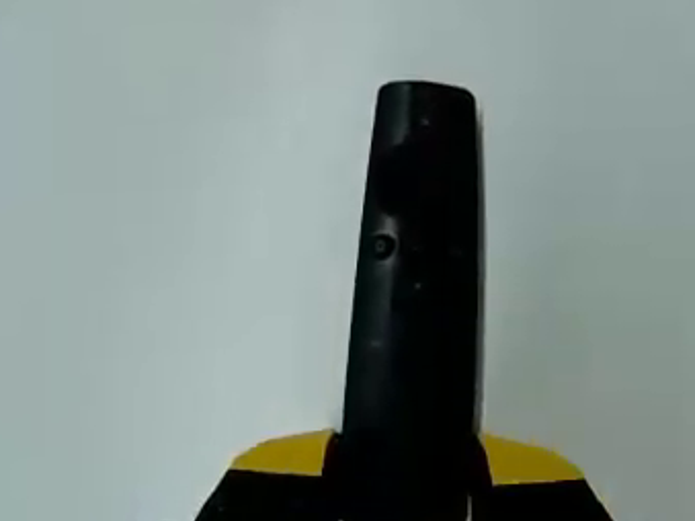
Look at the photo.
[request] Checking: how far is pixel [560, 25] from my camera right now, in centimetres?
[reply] It's about 17.0 centimetres away.
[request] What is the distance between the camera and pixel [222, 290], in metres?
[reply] That's 0.150 metres.
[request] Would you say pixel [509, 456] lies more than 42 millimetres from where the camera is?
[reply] yes
